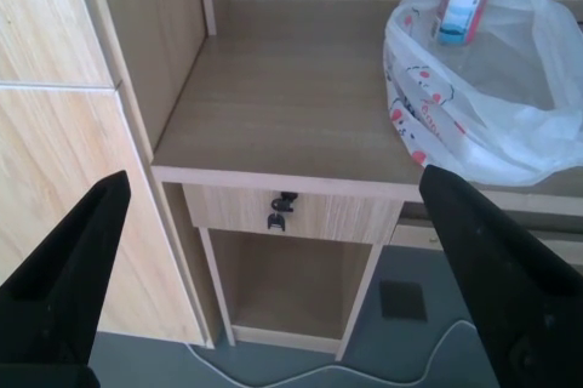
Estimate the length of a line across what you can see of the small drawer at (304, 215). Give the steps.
True size ≈ 25.7 cm
Opposite edges: (188, 205), (395, 223)
Apparent size = √((395 − 188)² + (223 − 205)²) = 208 px
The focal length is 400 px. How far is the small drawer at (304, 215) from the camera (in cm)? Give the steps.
Distance from the camera = focal length × true size / apparent size = 400 × 25.7 / 208 = 49.4 cm
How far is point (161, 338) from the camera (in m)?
0.89
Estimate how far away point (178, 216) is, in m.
0.56
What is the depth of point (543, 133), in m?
0.31
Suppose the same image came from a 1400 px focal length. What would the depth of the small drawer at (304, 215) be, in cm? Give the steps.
Distance from the camera = focal length × true size / apparent size = 1400 × 25.7 / 208 = 173.0 cm
